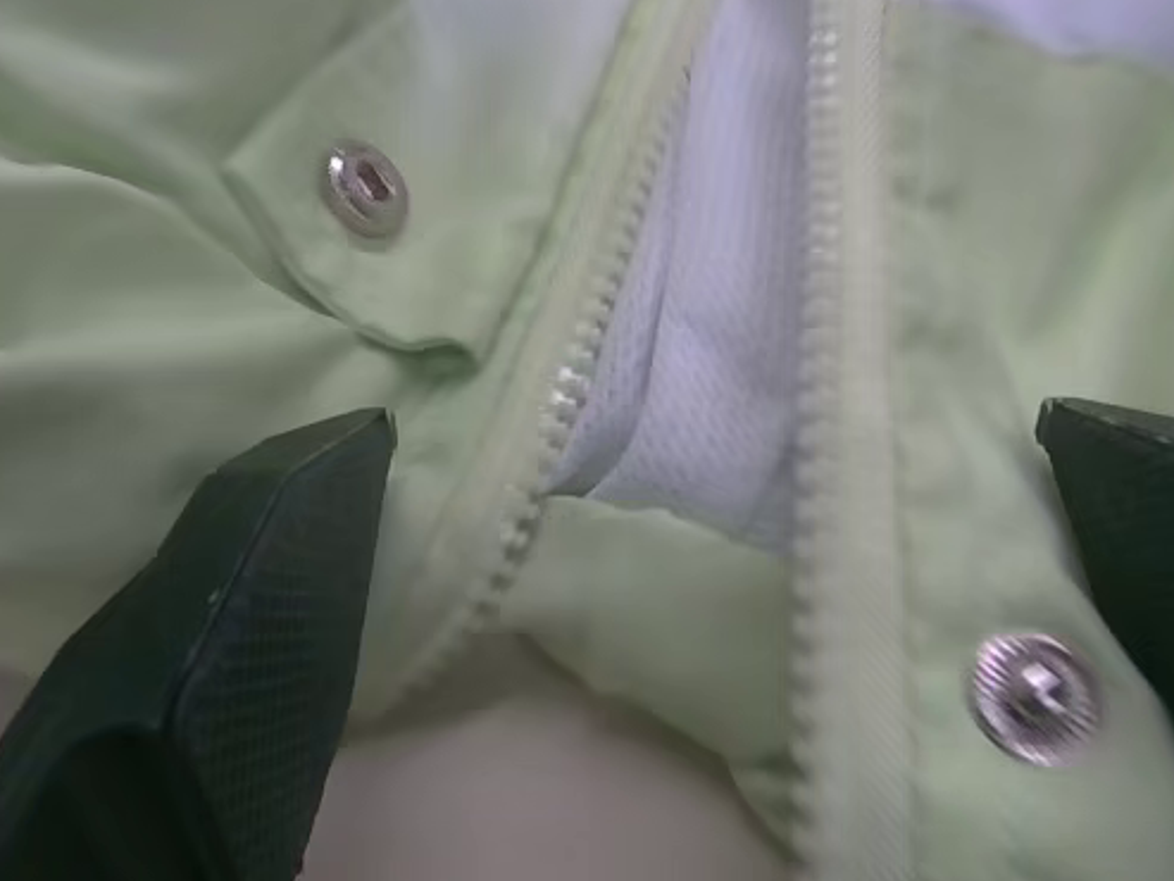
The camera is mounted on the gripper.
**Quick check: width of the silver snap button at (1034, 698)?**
0.4in

